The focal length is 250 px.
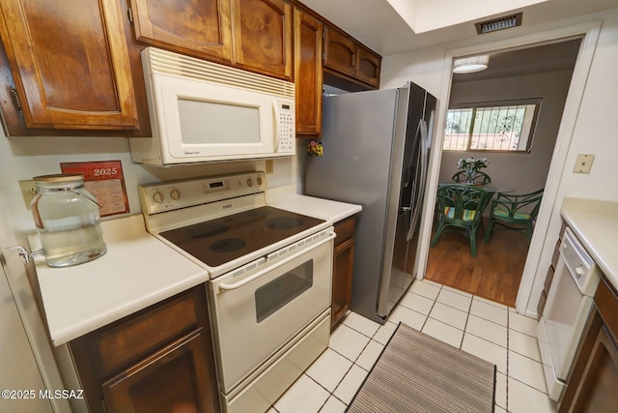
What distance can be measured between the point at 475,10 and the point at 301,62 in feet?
3.67

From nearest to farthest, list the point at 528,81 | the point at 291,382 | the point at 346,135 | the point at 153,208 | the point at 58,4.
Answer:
1. the point at 58,4
2. the point at 153,208
3. the point at 291,382
4. the point at 346,135
5. the point at 528,81

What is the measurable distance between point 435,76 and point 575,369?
200cm

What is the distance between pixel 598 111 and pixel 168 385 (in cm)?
262

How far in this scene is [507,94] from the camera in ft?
12.9

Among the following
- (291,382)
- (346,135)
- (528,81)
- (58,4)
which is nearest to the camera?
(58,4)

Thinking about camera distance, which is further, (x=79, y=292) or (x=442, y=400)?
(x=442, y=400)

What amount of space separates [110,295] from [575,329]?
182 centimetres

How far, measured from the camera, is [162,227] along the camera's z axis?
1.23m

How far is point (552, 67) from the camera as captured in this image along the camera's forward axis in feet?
11.0

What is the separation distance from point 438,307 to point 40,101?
8.35ft

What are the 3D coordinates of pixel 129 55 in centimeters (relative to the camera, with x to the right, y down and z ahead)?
(-61, -52, 87)

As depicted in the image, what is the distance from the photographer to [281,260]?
3.63 feet

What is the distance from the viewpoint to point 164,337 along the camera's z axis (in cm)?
82

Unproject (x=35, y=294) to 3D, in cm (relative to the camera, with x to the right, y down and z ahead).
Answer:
(-97, 31, 90)

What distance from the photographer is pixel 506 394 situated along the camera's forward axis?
1.38m

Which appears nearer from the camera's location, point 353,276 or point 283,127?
point 283,127

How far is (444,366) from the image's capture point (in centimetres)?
154

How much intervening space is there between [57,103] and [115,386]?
84cm

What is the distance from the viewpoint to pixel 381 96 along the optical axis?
5.03 feet

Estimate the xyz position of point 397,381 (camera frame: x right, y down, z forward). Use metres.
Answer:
(0.50, 1.00, 1.45)

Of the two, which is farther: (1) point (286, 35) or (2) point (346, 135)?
(2) point (346, 135)

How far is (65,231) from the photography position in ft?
2.99
